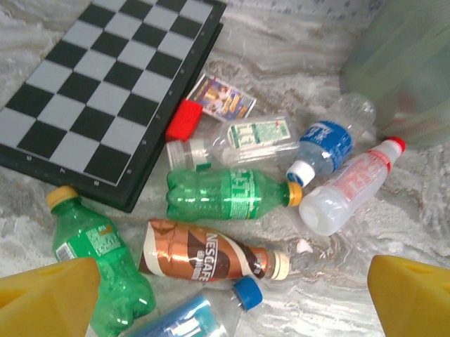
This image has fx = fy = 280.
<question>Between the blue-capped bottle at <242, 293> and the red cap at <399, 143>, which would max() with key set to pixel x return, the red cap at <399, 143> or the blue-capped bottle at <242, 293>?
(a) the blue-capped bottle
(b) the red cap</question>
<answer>(b)</answer>
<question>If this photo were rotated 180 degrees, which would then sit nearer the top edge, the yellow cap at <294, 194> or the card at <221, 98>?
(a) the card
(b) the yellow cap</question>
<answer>(b)</answer>
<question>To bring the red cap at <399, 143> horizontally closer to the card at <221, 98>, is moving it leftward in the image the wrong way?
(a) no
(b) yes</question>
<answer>(a)</answer>
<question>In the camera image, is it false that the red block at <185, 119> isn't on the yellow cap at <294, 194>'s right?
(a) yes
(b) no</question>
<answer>(b)</answer>
